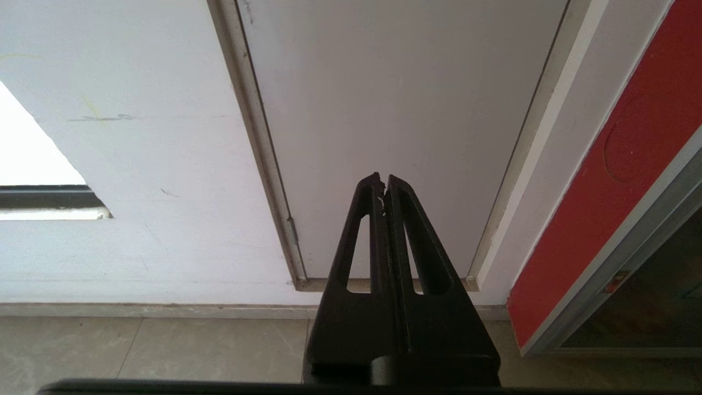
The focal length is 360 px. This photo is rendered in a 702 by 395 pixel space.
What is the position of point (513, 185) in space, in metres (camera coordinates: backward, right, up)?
(-0.821, 0.376, 0.042)

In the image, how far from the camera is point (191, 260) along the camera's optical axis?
3.420 feet

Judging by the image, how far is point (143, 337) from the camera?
122.8cm

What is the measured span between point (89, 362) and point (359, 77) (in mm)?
1278

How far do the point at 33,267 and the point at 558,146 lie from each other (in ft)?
4.937

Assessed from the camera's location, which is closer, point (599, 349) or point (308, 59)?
point (308, 59)

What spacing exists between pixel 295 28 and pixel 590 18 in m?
0.469

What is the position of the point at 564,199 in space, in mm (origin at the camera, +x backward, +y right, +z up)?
(-782, 471, 9)

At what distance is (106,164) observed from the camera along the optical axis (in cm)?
79.6

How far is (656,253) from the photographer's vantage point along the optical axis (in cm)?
63.7

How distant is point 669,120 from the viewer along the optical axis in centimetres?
51.5

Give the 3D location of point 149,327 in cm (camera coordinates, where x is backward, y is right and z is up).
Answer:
(-125.1, -70.2, -43.3)

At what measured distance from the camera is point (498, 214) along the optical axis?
0.894 metres

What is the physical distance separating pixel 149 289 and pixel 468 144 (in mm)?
1083

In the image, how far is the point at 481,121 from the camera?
709 mm

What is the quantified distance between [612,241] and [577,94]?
0.268 metres

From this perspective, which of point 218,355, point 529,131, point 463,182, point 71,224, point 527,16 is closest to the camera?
point 527,16

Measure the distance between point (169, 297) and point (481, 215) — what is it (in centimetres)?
102.6

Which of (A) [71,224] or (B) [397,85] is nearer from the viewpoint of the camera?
(B) [397,85]

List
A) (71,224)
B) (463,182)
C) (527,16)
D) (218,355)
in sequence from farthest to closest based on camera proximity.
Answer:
(218,355) > (71,224) > (463,182) > (527,16)

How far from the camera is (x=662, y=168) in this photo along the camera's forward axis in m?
0.528

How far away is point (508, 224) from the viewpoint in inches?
34.45

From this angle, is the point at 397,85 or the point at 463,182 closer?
the point at 397,85
